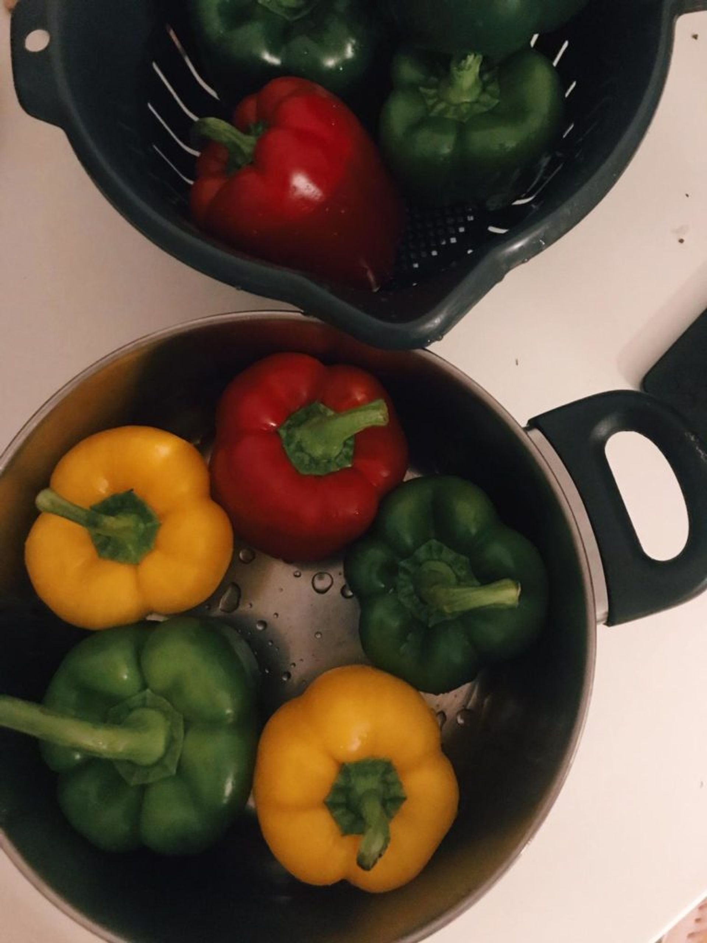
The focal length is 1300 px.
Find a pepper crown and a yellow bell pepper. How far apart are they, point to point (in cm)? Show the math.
Pepper crown: at (448, 586), depth ≈ 50.5 cm
Yellow bell pepper: at (354, 782), depth ≈ 48.6 cm
Difference in the image plane ≈ 8.1 cm
Depth difference = 50.5 − 48.6 = 1.9 cm
Total distance = √(difference in the image plane² + depth difference²) = √(8.1² + 1.9²) = 8.3 cm
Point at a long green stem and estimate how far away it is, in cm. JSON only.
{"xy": [109, 523], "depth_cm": 49.0}
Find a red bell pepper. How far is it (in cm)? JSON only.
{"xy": [298, 186], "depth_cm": 50.3}
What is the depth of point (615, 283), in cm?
55.4
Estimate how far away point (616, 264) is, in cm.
55.5
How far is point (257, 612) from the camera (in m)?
0.559
